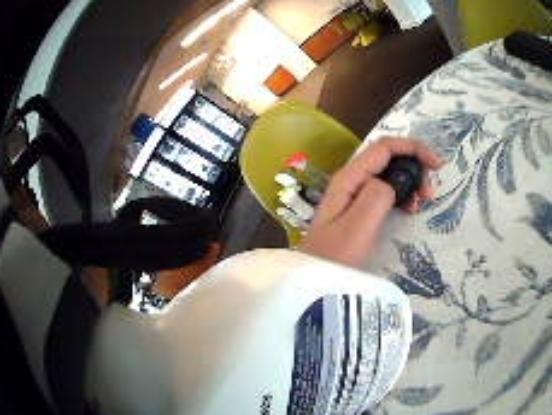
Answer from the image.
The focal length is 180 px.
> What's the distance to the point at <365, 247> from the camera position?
The depth is 0.11 meters.
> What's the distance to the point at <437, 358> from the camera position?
The depth is 0.06 meters.
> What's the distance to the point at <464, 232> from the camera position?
The depth is 0.08 meters.
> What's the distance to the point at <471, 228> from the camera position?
The depth is 0.08 meters.
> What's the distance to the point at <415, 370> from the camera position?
The depth is 0.06 meters.
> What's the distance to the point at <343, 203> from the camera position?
The depth is 0.13 meters.
